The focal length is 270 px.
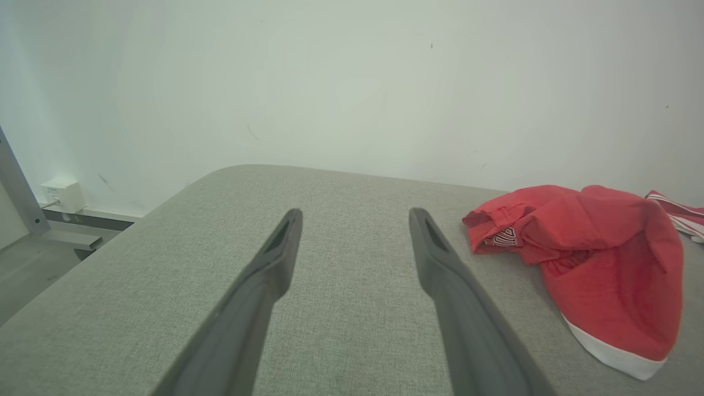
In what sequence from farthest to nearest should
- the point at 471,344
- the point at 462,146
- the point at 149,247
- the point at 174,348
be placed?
the point at 462,146 > the point at 149,247 > the point at 174,348 > the point at 471,344

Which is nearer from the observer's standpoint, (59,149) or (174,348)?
(174,348)

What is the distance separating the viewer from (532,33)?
1.713 feet

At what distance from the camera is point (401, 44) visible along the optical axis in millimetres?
549

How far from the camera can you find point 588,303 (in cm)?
22.3

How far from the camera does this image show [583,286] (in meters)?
0.231

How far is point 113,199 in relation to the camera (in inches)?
29.92

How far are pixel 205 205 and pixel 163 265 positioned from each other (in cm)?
12.2

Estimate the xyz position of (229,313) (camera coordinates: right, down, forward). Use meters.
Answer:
(-0.030, 0.025, 0.063)

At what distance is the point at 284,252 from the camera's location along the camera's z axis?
0.272ft

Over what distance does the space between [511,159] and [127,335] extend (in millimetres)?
747

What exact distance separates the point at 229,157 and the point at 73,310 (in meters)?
0.516

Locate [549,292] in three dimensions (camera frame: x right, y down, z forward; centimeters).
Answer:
(19.3, 8.2, 25.0)

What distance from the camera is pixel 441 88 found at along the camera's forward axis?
0.579 metres

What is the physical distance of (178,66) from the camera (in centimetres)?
59.5

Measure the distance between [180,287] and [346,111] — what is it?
50.0 centimetres

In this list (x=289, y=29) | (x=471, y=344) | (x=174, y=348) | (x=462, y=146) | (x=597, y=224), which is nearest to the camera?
(x=471, y=344)

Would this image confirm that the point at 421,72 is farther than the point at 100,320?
Yes

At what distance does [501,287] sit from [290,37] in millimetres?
607

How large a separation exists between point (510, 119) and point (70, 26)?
1055 mm

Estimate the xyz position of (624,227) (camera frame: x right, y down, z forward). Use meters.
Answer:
(0.231, 0.016, 0.212)

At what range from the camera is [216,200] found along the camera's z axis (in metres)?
0.382
